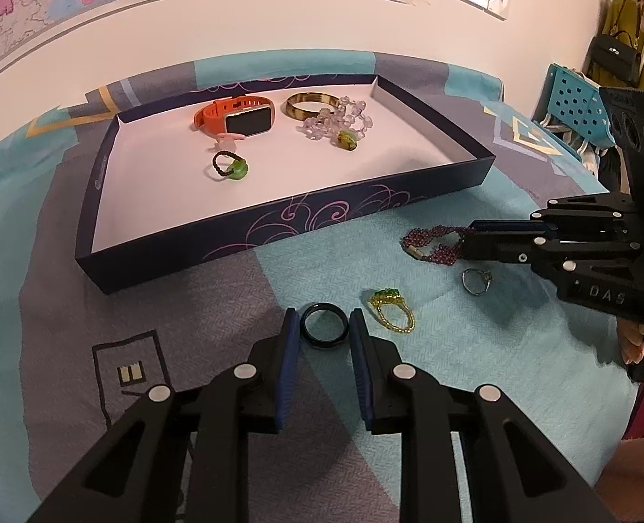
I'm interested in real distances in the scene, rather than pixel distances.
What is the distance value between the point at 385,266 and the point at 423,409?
0.328 ft

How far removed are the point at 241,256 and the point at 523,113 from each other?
2.920 feet

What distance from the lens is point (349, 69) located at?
1.089 feet

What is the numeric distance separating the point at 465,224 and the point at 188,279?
0.182 m

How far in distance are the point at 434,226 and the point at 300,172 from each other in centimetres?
10.1

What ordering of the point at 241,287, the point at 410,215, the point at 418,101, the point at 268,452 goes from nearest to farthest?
the point at 268,452 < the point at 241,287 < the point at 410,215 < the point at 418,101

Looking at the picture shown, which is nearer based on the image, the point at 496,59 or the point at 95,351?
the point at 95,351

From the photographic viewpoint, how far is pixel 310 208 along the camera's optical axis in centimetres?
14.7

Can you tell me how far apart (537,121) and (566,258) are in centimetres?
89.2

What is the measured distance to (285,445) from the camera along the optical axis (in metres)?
0.097

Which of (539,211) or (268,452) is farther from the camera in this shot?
(539,211)

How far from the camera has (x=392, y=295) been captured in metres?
0.138

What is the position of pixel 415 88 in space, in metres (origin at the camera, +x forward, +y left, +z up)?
(0.395, -0.158, 0.289)

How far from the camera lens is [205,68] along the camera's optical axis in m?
0.256

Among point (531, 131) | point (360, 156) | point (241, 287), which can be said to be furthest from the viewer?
point (531, 131)

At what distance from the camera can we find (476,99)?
1.261ft

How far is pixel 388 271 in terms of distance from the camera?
15.4 centimetres

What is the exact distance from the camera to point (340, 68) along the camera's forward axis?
1.069 feet

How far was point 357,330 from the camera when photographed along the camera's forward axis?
0.346ft

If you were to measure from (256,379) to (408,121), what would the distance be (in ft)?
0.957

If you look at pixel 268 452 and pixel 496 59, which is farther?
pixel 496 59

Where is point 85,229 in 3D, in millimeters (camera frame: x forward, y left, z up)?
(113, 128, 15)

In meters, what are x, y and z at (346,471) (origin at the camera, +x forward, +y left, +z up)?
(0.092, -0.010, -0.086)
